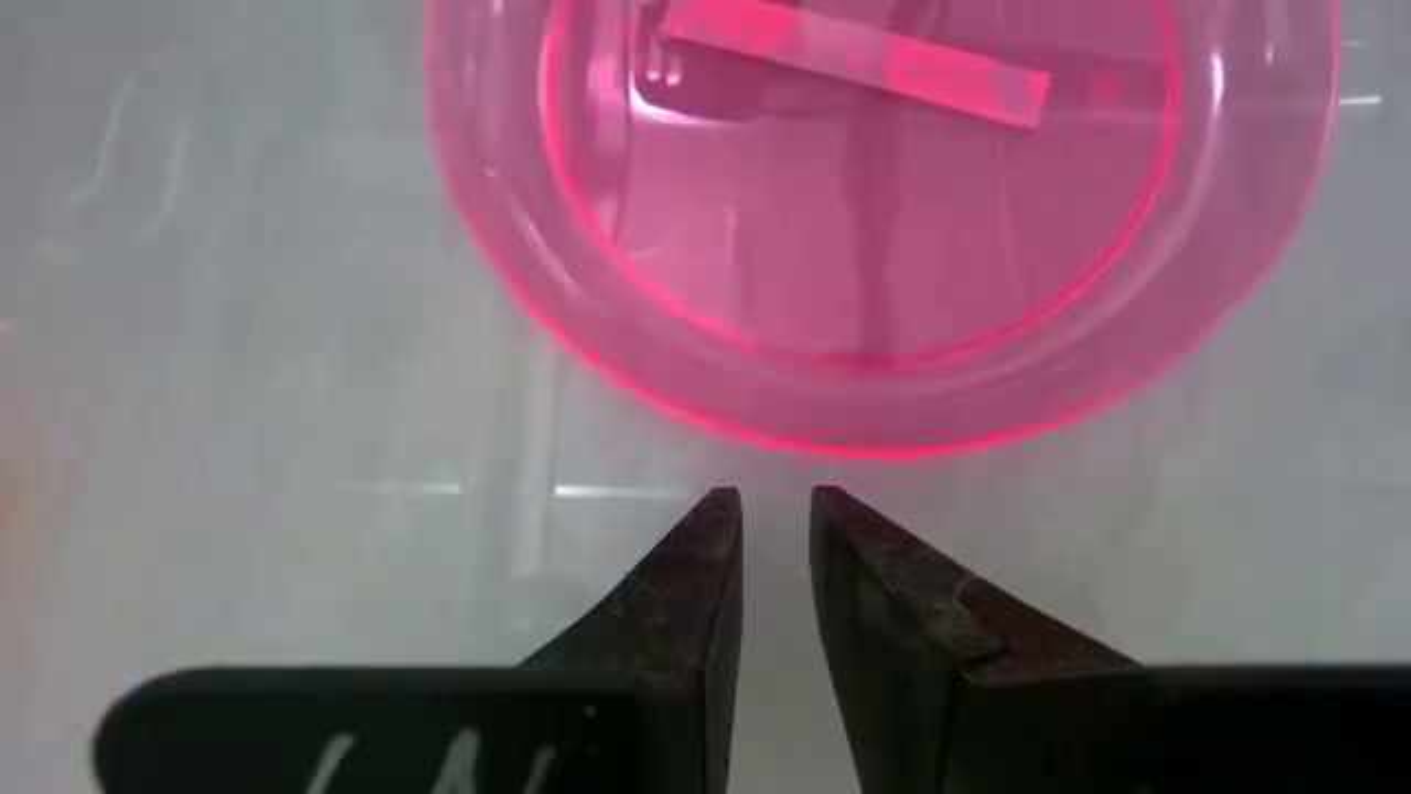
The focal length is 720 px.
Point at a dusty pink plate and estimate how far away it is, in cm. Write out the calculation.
Location: (878, 219)
Edges: (470, 227), (1295, 227)
Span in the image = 1295 - 470 = 825 px
True span ≈ 16.8 cm
Depth = focal length × true span / span in the image = 720 × 16.8 / 825 = 14.7 cm
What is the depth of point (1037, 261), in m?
0.14
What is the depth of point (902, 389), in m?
0.14
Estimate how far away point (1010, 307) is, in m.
0.14
